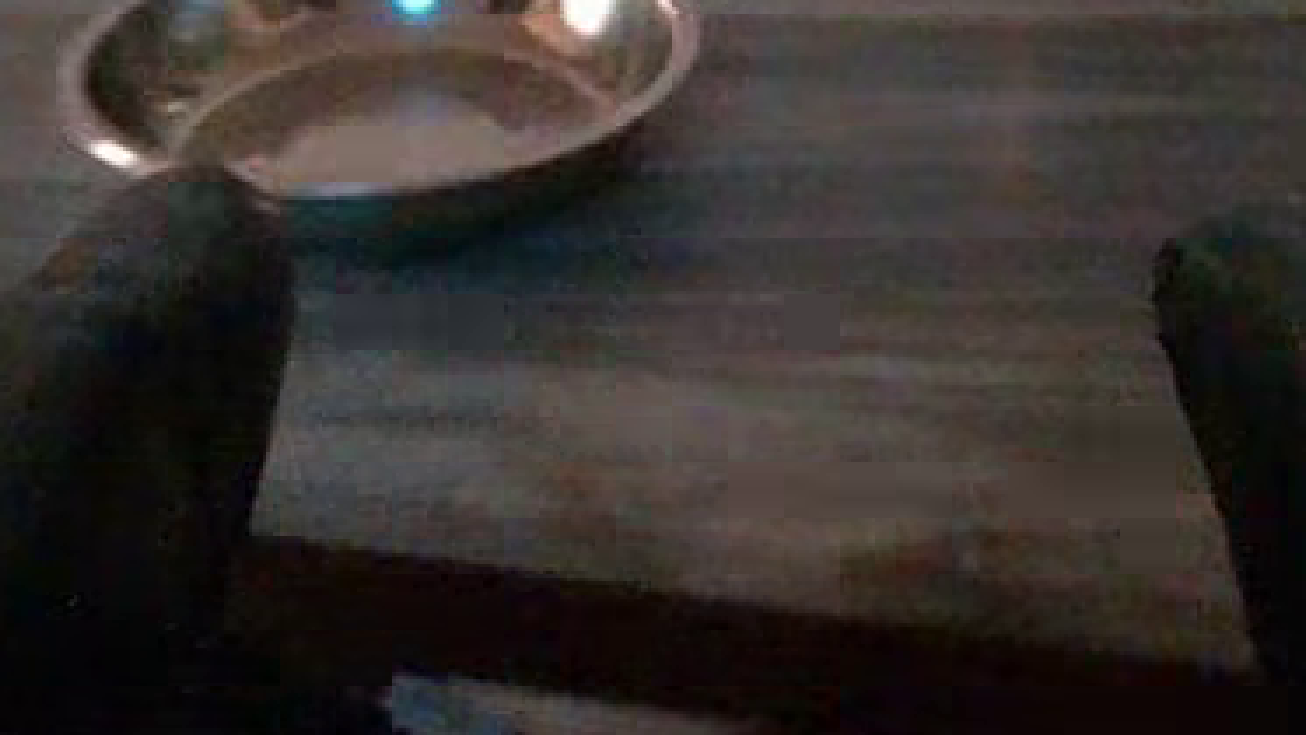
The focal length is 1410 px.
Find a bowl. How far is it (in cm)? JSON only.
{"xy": [411, 78], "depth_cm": 34.6}
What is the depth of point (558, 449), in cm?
23.7
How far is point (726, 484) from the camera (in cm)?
23.0
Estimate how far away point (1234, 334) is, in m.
0.09
